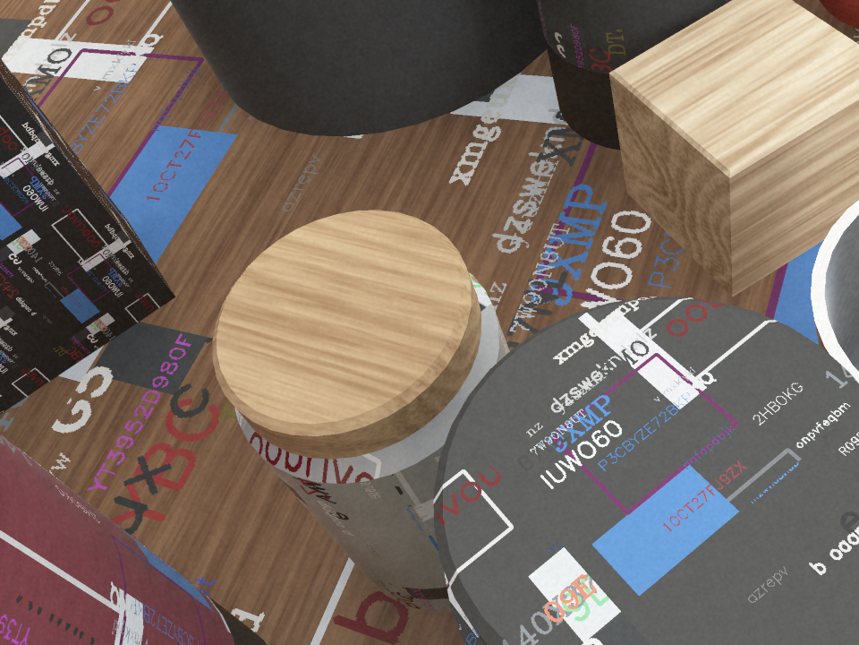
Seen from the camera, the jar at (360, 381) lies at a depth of 21.4 cm.
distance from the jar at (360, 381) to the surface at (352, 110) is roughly 23.3 cm
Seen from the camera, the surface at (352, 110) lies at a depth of 42.2 cm.
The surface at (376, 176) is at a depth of 41.7 cm.
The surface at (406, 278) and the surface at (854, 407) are 11.1 cm apart.
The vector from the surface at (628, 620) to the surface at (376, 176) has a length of 30.5 cm.
